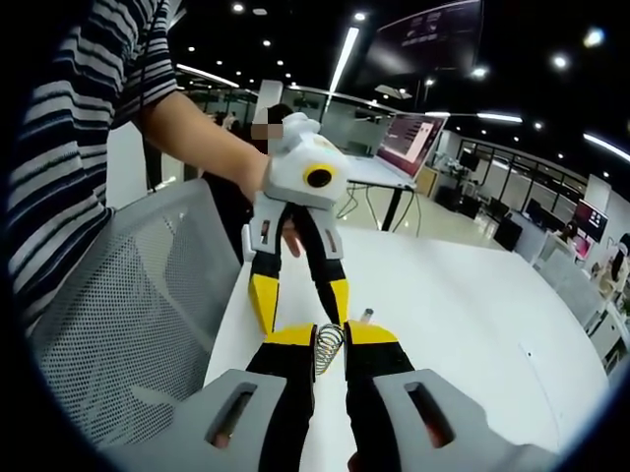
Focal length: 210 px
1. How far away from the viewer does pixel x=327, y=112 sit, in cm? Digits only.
523.1
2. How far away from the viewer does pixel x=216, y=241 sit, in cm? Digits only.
30.7
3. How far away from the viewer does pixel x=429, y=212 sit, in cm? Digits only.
398.9
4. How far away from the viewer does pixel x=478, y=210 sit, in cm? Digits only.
442.6
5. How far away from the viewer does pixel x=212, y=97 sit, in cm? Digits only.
467.5
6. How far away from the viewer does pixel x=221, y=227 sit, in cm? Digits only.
32.5
